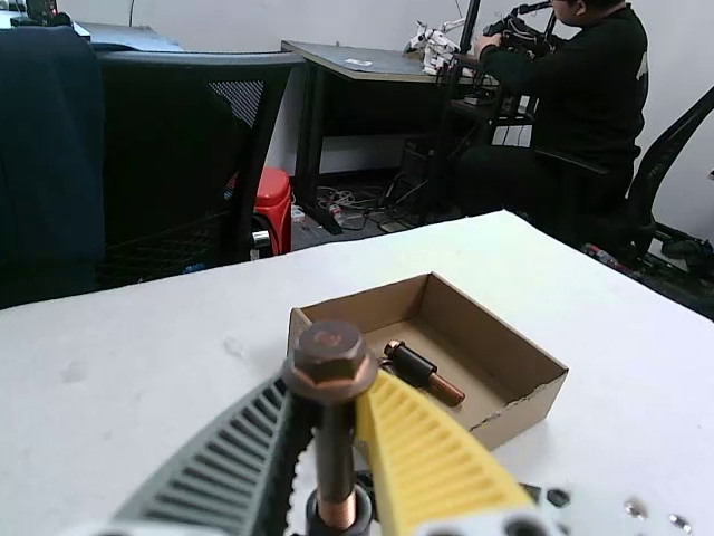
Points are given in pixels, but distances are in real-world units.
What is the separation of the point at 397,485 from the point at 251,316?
1.260ft

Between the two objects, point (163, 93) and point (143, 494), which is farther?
point (163, 93)

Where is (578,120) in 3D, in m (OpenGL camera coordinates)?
(0.659, 0.448, -1.508)

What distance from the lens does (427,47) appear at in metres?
2.233

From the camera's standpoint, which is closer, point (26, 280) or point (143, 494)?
point (143, 494)

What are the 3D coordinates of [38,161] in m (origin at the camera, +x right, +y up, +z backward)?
(-0.268, 0.092, -0.425)

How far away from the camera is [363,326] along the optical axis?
0.441m

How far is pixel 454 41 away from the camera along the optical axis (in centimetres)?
229.4

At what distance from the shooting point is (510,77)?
1667mm

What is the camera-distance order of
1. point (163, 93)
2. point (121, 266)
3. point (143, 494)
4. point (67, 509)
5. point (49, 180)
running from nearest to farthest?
point (143, 494) < point (67, 509) < point (49, 180) < point (163, 93) < point (121, 266)

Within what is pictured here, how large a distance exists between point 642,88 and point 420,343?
1.400 meters

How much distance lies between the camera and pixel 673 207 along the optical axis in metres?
2.298

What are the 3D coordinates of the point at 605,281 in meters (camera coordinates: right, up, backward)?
(0.295, -0.014, -0.602)

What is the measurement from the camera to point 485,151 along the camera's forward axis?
171.4 centimetres

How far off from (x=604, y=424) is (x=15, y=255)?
51.5 centimetres

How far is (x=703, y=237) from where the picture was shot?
7.265 ft

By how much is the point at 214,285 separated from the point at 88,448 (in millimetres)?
198

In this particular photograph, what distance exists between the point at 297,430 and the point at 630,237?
5.749 feet

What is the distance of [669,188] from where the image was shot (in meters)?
2.298

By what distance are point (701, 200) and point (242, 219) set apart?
2.207 m

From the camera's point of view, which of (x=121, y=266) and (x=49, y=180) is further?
(x=121, y=266)

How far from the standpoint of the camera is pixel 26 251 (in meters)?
0.446

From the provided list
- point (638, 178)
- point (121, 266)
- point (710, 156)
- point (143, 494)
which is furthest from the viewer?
point (710, 156)
